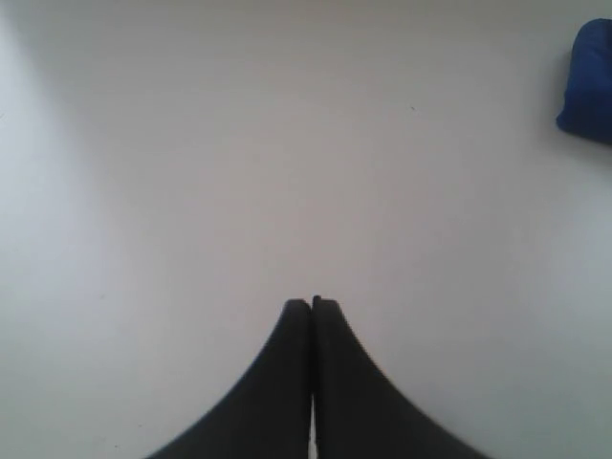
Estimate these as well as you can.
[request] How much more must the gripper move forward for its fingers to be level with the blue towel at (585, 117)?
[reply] 23.9 cm
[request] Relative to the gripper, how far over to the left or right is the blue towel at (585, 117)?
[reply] 19.8 cm right
